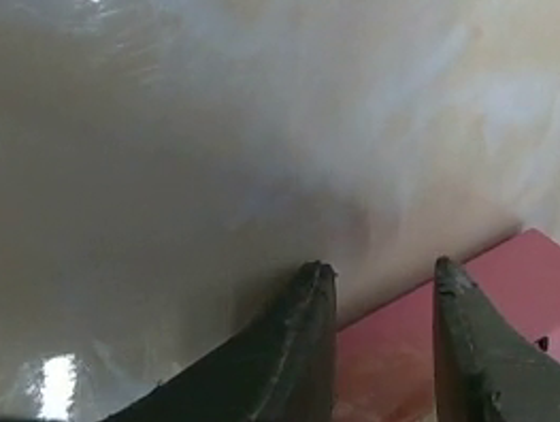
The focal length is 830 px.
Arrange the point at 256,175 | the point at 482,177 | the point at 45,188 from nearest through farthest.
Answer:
the point at 45,188
the point at 256,175
the point at 482,177

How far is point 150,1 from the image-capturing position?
104 millimetres

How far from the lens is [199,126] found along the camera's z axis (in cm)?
11.9

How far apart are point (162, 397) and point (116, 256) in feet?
0.120

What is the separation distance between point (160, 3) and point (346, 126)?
1.66 inches

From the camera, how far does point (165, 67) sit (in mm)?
110

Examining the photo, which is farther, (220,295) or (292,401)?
(220,295)

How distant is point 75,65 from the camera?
10.3 centimetres

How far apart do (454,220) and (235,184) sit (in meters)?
0.059

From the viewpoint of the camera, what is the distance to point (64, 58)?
102 millimetres

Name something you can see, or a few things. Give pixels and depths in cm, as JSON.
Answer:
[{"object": "box", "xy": [556, 297], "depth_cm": 16.8}]

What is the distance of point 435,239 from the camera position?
169 mm

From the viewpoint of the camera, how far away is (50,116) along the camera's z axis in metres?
0.104

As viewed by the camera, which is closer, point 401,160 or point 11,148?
point 11,148

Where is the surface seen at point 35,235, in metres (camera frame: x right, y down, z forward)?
(-0.031, 0.003, 0.112)

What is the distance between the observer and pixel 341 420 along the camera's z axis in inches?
5.80

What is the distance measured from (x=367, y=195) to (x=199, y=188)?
0.119ft

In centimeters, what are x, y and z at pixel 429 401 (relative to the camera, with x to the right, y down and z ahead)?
(2.8, 3.5, 15.2)
